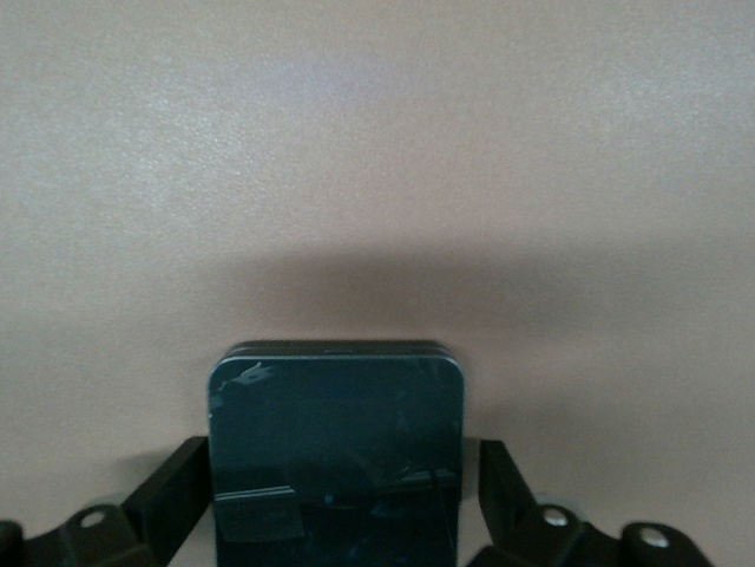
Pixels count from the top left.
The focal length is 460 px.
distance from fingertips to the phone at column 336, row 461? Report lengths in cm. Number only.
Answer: 3.4
